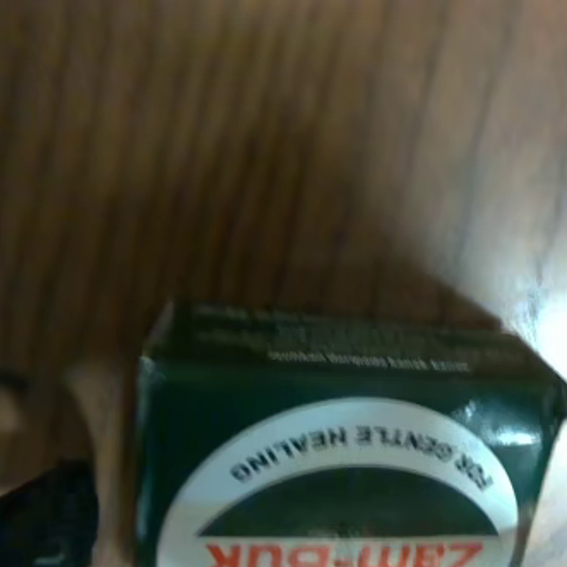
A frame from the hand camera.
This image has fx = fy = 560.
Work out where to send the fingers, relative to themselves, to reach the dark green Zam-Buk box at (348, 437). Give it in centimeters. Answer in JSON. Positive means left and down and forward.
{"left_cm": 0.1, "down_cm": -2.2, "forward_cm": -0.8}
